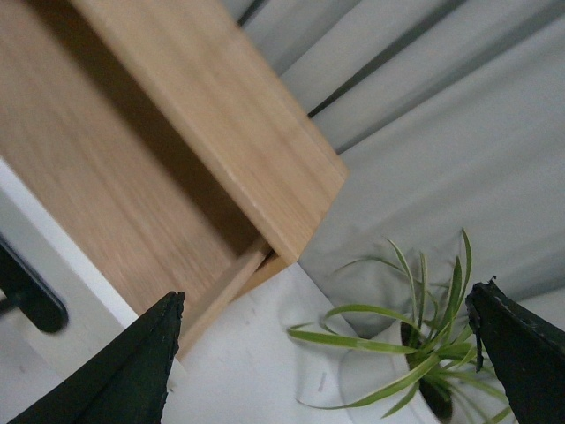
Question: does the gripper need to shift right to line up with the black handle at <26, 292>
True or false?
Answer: False

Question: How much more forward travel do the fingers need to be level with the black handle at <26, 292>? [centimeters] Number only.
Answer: 4.8

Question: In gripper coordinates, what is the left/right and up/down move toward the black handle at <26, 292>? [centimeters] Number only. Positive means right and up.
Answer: [-12.9, -4.4]

